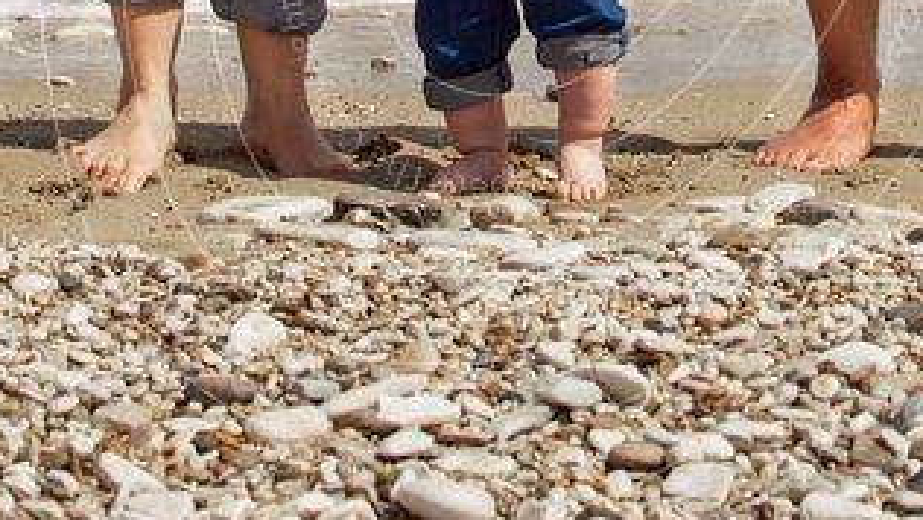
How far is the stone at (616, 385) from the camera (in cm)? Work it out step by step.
Edge pixels: (588, 378), (649, 381)
Physical size ≈ 8.3 cm
Apparent size = √((649 - 588)² + (381 - 378)²) = 61 px
Focal length ≈ 2750 px
Distance from the camera = focal length × physical size / apparent size = 2750 × 8.3 / 61 = 374.2 cm
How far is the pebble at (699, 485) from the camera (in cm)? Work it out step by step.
Edge pixels: (663, 480), (735, 483)
Physical size ≈ 9.2 cm
Apparent size = √((735 - 663)² + (483 - 480)²) = 72 px
Distance from the camera = focal length × physical size / apparent size = 2750 × 9.2 / 72 = 351.4 cm
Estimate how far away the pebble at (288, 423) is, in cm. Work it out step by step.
Edge pixels: (245, 427), (332, 424)
Physical size ≈ 11.7 cm
Apparent size = √((332 - 245)² + (427 - 424)²) = 87 px
Distance from the camera = focal length × physical size / apparent size = 2750 × 11.7 / 87 = 369.8 cm
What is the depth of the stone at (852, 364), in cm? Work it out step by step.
Edge pixels: (820, 361), (894, 361)
Physical size ≈ 10.4 cm
Apparent size = 894 - 820 = 74 px
Distance from the camera = focal length × physical size / apparent size = 2750 × 10.4 / 74 = 386.5 cm
